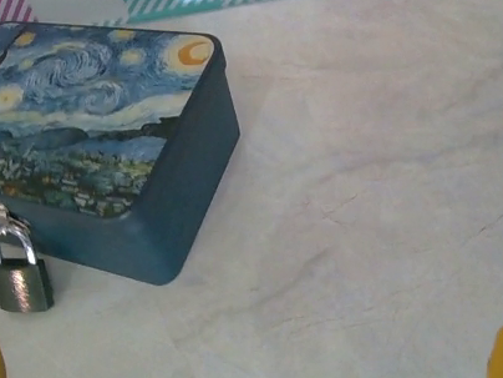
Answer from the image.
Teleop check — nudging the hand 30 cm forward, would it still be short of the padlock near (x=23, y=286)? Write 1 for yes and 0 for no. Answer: 0
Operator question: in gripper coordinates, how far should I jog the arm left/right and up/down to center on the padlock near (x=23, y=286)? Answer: It's 11.8 cm left and 9.9 cm down in the gripper's frame.
